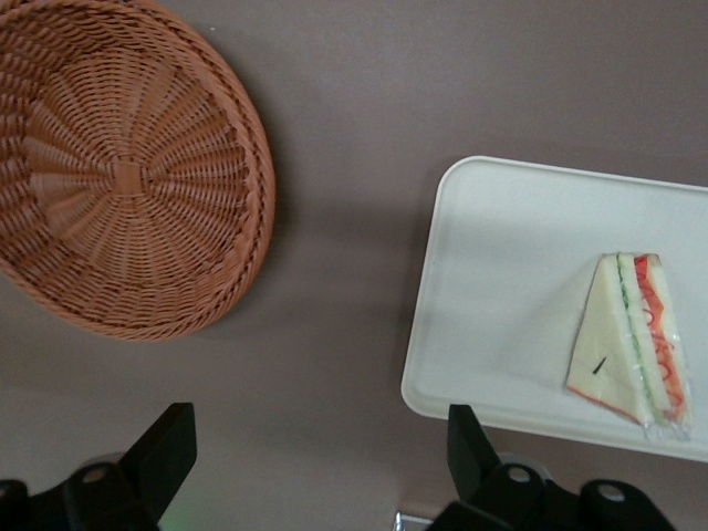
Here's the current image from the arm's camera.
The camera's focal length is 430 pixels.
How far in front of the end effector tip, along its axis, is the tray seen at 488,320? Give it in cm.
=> 25.2 centimetres.
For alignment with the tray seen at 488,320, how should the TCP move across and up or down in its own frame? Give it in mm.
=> Right by 142 millimetres, then down by 38 millimetres.
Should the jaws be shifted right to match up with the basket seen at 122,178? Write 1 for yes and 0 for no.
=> 0
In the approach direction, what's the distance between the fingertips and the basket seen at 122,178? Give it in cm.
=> 25.9 centimetres.
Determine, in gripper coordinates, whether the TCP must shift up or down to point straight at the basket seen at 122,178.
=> Up.
